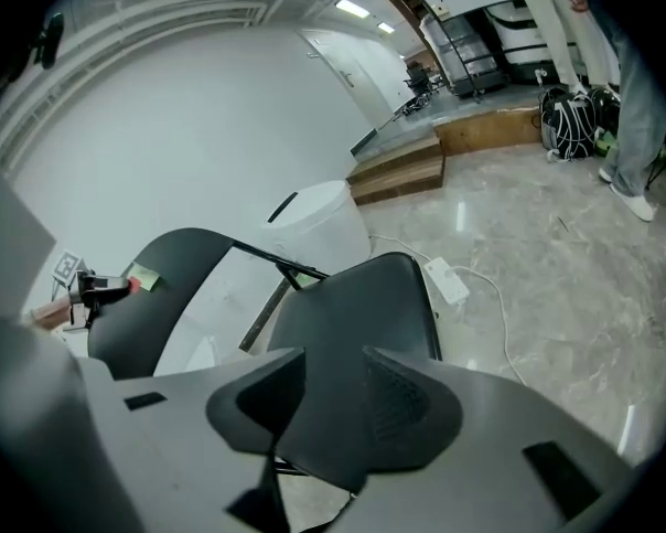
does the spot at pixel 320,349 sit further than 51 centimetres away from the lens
No
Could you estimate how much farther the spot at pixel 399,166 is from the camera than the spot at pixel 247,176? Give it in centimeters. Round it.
21 centimetres
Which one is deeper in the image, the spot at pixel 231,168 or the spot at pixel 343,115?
The spot at pixel 343,115
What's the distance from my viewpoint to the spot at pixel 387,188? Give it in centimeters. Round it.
124 centimetres
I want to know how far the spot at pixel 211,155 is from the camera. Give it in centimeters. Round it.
92 centimetres
